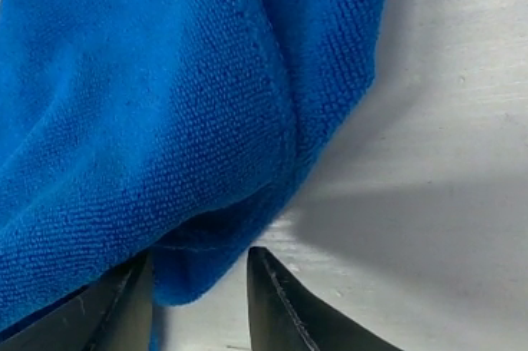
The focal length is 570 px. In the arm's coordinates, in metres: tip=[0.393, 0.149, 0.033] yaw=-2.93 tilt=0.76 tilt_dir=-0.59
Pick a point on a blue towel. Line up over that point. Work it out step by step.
Blue towel: at (190, 7)
Where the gripper would land: (207, 253)
Offset right in the picture ~ 0.004 m
Offset up in the picture ~ 0.063 m
Picture right, in the arm's axes = (cos(yaw), sin(yaw)) = (cos(-2.93), sin(-2.93)) = (-0.978, -0.210)
Picture up, in the arm's axes = (-sin(yaw), cos(yaw)) = (0.210, -0.978)
Move = offset right * picture right + offset up * picture up = 0.004 * (-0.978, -0.210) + 0.063 * (0.210, -0.978) = (0.009, -0.062) m
Target = tip + move = (0.393, 0.149) + (0.009, -0.062) = (0.402, 0.087) m
Length of the move = sqrt(0.009**2 + (-0.062)**2) = 0.063 m
Lined up before the move (within 0.02 m)? 0.063 >= 0.02, so no
